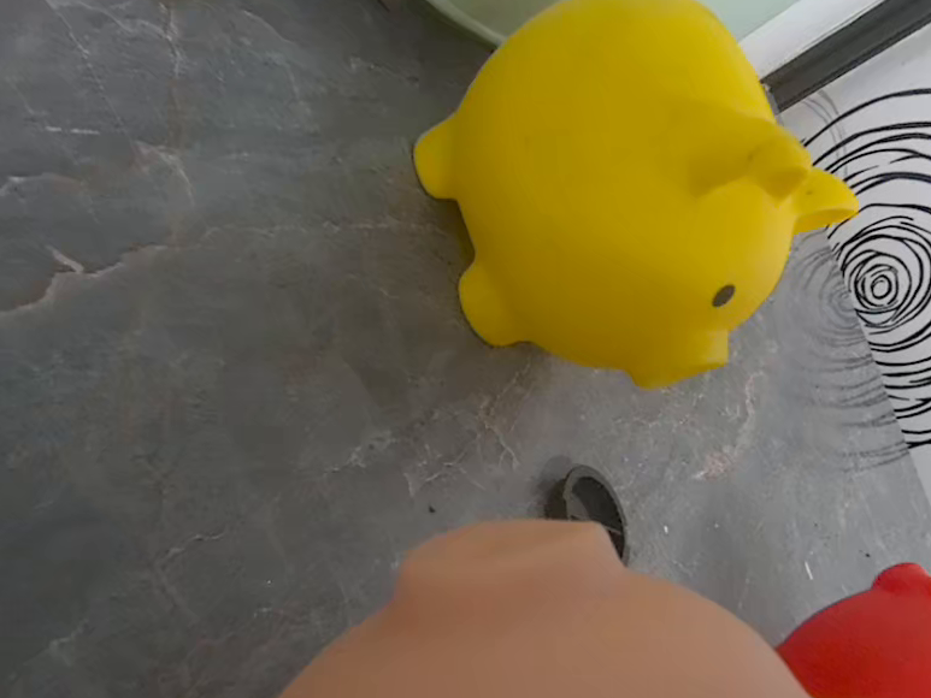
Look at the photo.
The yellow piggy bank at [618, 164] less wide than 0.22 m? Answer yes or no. yes
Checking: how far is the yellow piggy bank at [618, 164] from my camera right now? 22.3 cm
